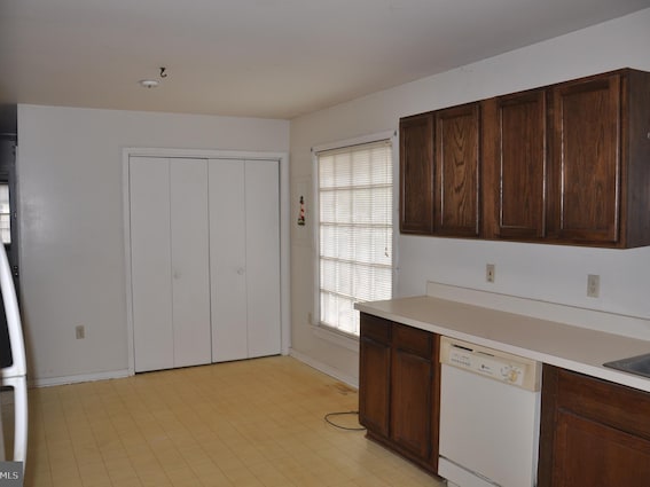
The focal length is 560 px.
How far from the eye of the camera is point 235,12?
8.29 feet

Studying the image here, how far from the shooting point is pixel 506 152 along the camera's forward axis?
2.95 m

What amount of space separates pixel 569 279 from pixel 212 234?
137 inches

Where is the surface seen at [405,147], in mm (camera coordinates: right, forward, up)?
(520, 3653, 626)

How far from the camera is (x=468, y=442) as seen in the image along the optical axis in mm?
2879

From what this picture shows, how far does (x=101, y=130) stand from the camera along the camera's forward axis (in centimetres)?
497

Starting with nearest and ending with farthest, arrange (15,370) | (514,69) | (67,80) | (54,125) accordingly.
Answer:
(15,370), (514,69), (67,80), (54,125)

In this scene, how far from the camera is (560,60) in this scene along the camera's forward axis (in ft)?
9.79

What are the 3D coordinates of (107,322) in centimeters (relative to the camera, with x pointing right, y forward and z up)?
(-200, 508, -72)

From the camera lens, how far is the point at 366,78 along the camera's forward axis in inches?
153

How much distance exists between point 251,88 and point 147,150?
1.49 m

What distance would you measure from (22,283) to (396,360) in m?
3.35

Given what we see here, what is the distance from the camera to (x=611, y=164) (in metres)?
2.44

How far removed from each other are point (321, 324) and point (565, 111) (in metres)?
3.18

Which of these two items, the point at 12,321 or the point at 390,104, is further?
the point at 390,104

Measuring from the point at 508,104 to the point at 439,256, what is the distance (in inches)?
48.7

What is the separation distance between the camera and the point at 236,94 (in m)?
4.38

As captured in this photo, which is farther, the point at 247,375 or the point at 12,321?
the point at 247,375

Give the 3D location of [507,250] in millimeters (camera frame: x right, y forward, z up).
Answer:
(1071, 3322, -41)

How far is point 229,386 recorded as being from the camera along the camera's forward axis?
4843 mm

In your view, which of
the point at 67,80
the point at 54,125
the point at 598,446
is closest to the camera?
the point at 598,446

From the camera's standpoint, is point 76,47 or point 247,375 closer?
point 76,47

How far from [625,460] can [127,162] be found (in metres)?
4.44
